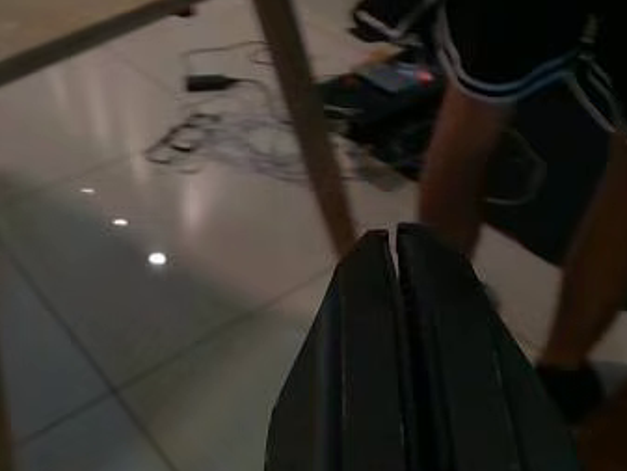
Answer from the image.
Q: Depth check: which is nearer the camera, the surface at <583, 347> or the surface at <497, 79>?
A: The surface at <497, 79>, I think.
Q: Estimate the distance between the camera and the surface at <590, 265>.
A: I'd estimate 973mm.
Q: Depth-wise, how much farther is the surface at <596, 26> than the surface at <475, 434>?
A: The surface at <596, 26> is 725mm farther back.
